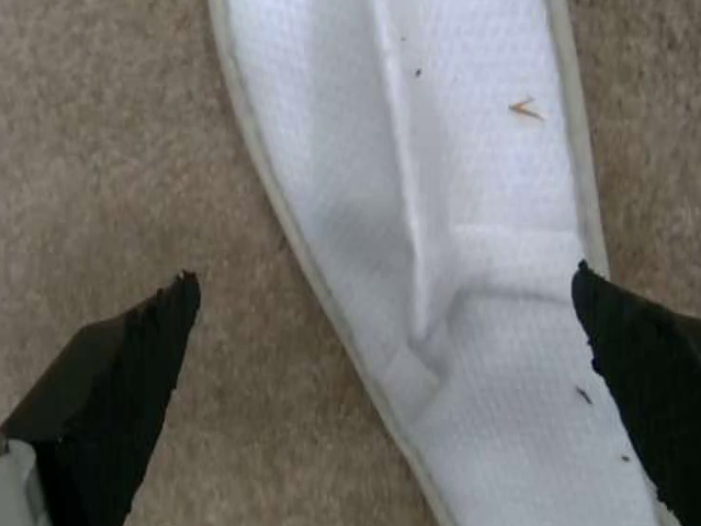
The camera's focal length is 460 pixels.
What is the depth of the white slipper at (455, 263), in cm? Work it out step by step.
Actual size ≈ 10.6 cm
Edges: (314, 290), (602, 237)
Size in pixels = √((602 - 314)² + (290 - 237)²) = 293 px
Depth = focal length × actual size / size in pixels = 460 × 10.6 / 293 = 16.6 cm
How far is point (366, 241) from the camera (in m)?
0.169
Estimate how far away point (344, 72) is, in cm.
15.1
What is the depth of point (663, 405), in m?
0.092
